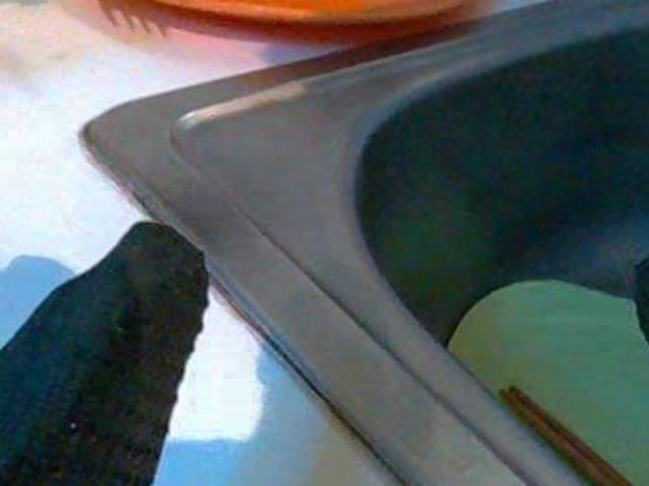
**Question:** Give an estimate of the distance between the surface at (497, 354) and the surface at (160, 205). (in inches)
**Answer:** 9.2 inches.

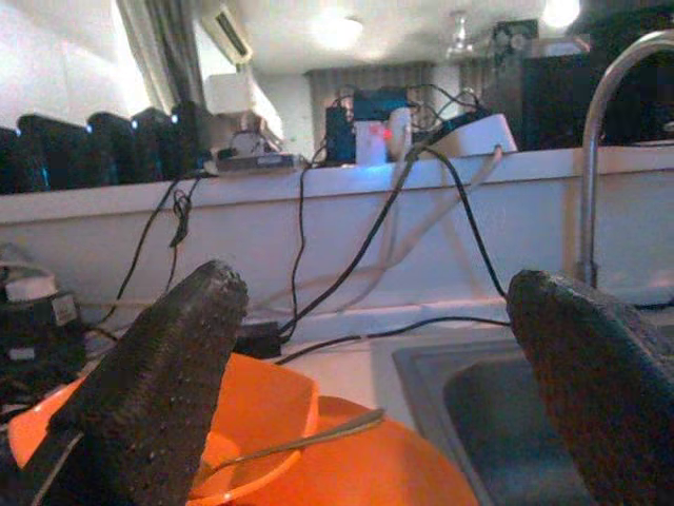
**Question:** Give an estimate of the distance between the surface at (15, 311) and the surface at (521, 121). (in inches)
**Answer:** 29.0 inches.

